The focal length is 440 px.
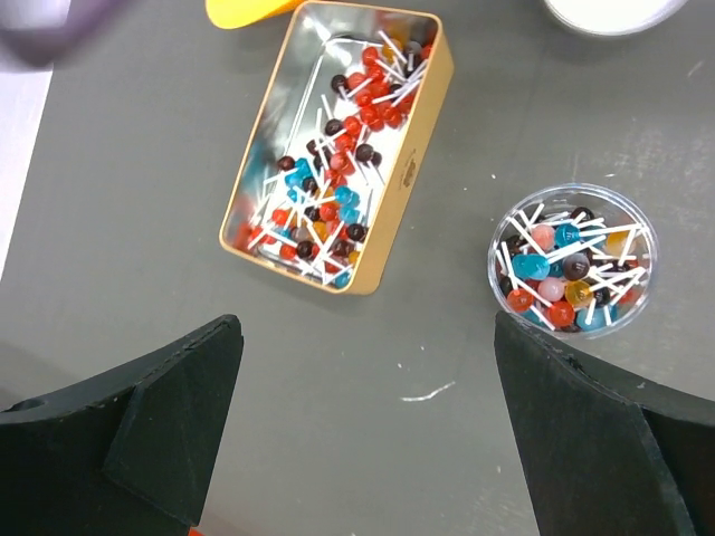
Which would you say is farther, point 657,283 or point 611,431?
point 657,283

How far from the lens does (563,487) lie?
3.80 inches

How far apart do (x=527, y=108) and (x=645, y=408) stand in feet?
0.89

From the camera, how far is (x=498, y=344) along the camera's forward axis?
0.14 meters

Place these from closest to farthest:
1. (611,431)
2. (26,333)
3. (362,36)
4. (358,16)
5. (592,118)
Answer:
(611,431) < (592,118) < (358,16) < (362,36) < (26,333)

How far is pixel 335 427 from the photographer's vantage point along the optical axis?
329 millimetres

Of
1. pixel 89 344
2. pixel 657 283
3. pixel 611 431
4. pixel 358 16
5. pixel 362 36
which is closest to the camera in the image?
pixel 611 431

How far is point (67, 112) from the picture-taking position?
476 millimetres

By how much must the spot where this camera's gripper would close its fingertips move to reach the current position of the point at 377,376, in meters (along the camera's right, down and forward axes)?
(0.009, 0.060, 0.171)

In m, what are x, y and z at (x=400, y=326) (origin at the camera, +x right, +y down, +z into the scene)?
(0.027, 0.042, 0.318)

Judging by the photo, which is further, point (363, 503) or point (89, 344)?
point (89, 344)

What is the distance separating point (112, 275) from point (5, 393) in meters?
0.20

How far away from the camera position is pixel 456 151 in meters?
0.31

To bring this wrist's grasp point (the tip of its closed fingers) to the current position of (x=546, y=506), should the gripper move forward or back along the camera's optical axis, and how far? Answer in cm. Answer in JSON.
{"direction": "back", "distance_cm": 4.3}

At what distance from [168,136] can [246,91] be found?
0.09m

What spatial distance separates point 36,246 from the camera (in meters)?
0.47

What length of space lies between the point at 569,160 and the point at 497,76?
3.13 inches

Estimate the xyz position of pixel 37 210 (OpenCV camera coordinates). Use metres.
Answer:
(-0.363, -0.065, 0.480)

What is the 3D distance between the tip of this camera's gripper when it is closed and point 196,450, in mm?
64

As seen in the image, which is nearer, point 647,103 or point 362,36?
point 647,103

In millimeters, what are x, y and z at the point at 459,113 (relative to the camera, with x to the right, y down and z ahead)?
(70, -113, 316)

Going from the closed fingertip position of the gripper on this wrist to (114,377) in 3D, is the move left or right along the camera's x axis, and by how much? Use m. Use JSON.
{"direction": "left", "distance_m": 0.053}

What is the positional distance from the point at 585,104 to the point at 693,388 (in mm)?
186

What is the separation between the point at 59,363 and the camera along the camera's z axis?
444mm

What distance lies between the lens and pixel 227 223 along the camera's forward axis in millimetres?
326

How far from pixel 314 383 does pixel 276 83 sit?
0.759ft

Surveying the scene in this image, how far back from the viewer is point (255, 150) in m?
0.33
